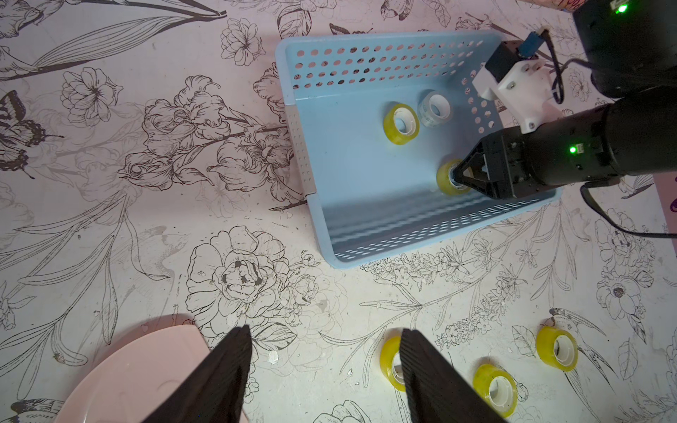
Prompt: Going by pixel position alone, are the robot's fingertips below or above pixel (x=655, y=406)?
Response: above

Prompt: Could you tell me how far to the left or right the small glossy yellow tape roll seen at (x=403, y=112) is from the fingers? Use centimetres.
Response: right: 10.2 cm

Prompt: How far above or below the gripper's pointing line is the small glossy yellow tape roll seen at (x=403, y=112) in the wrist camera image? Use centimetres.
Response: up: 5.1 cm

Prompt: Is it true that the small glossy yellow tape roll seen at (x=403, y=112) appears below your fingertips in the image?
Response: no

